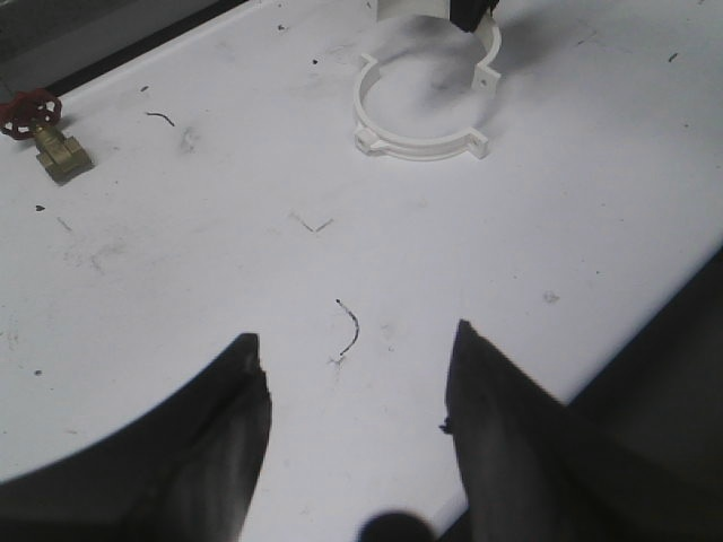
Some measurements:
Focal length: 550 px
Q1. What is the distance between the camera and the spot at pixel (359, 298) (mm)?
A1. 394mm

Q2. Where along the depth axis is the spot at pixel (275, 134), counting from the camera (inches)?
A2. 19.0in

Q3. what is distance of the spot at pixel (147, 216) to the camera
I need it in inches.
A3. 17.4in

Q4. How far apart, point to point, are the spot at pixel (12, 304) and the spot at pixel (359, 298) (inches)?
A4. 9.9in

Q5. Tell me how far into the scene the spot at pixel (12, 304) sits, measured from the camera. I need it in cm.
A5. 40.3cm

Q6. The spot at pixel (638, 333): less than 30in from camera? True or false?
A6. True

